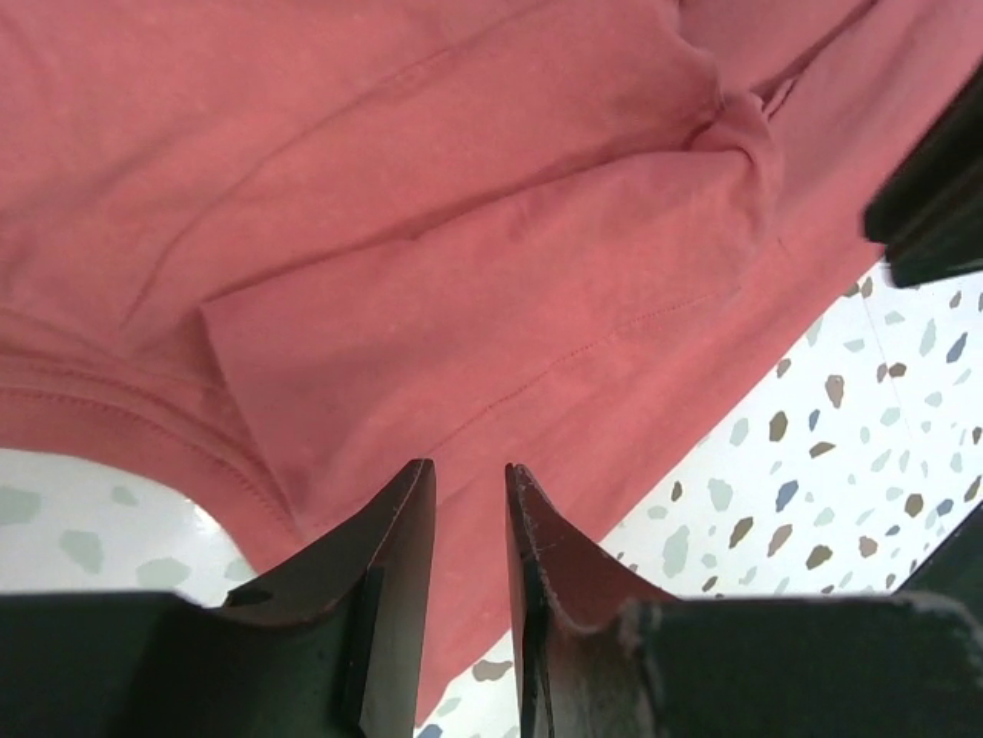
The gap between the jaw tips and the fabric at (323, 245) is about 0.093 m.
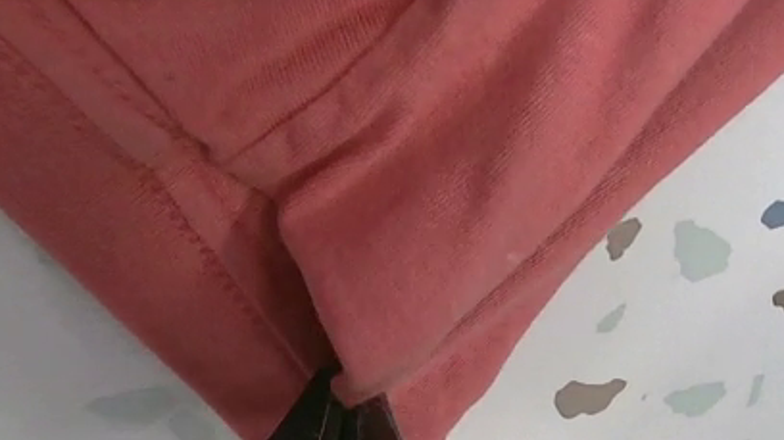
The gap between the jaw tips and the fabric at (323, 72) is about 0.062 m.
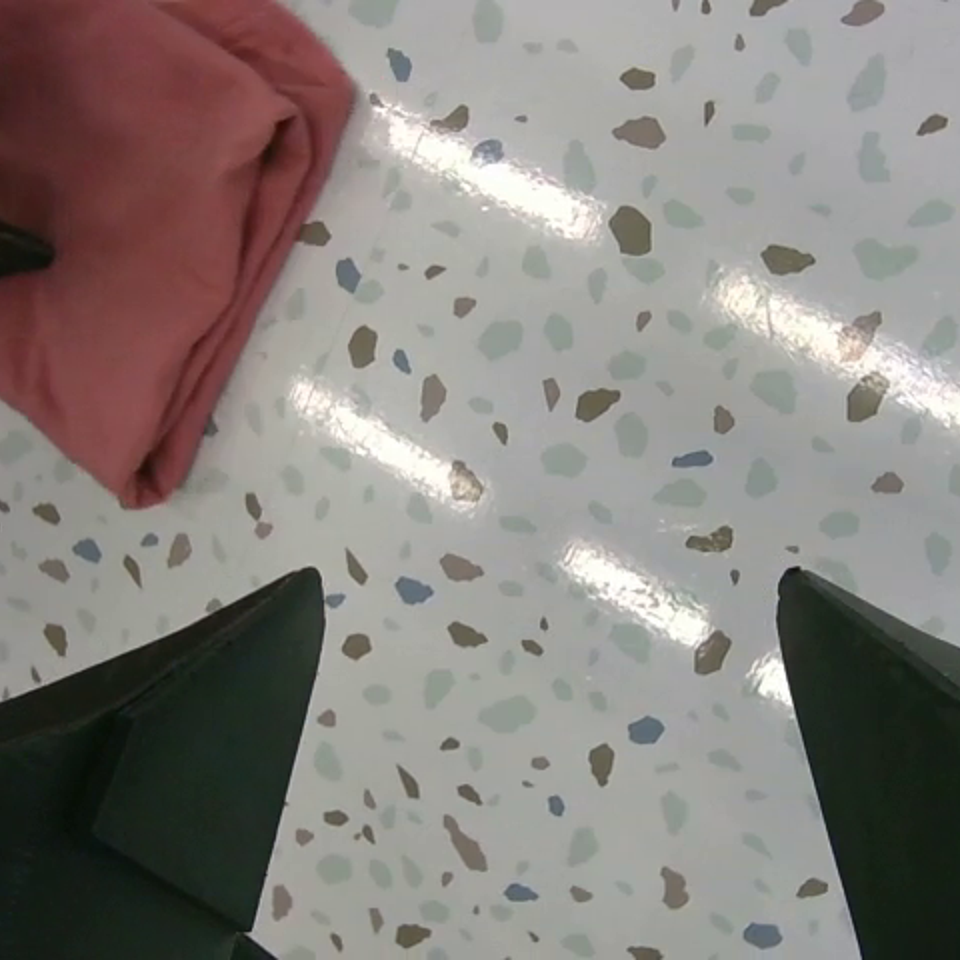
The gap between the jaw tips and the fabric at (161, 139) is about 0.322 m.
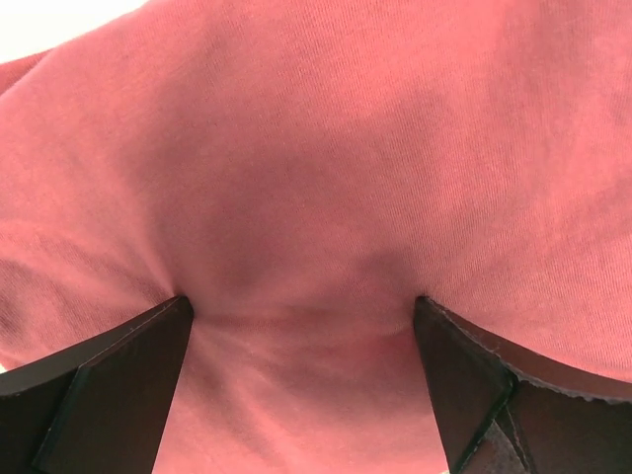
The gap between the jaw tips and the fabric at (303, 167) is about 0.053 m.
